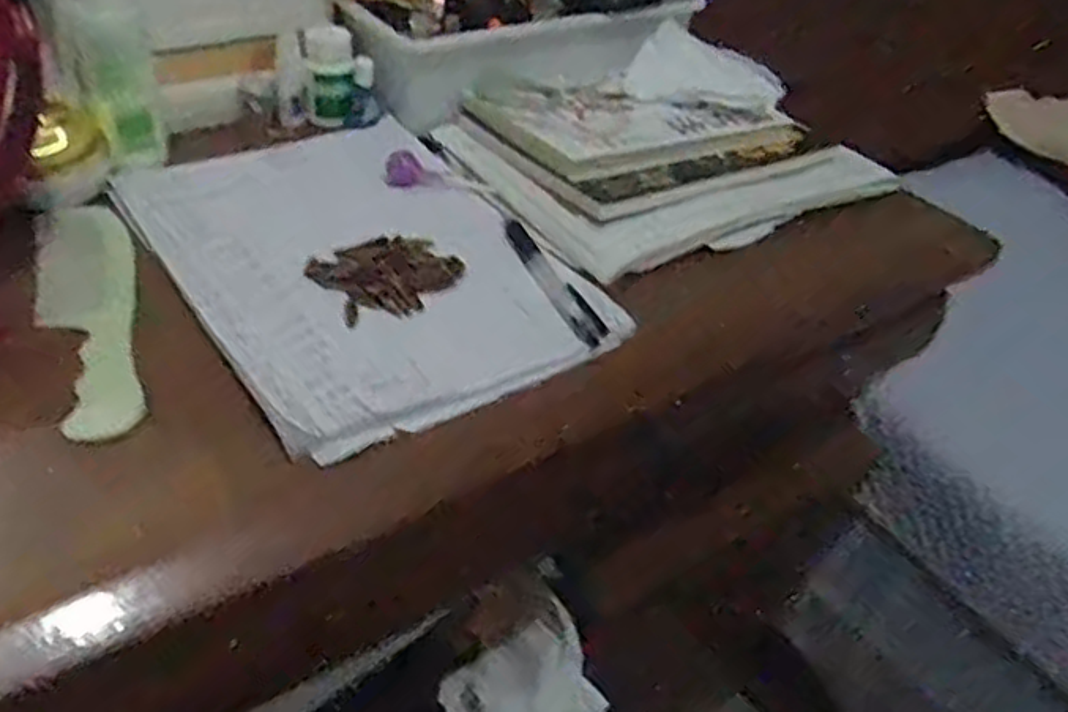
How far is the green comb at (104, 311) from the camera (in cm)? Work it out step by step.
Edges: (79, 206), (97, 442)
Actual size ≈ 13.0 cm
Size in the image = √((97 - 79)² + (442 - 206)²) = 237 px
Focal length ≈ 960 px
Depth = focal length × actual size / size in the image = 960 × 13.0 / 237 = 52.7 cm
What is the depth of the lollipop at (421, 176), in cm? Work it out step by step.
Edges: (384, 182), (492, 189)
Actual size ≈ 7.4 cm
Size in the image = √((492 - 384)² + (189 - 182)²) = 108 px
Depth = focal length × actual size / size in the image = 960 × 7.4 / 108 = 65.8 cm
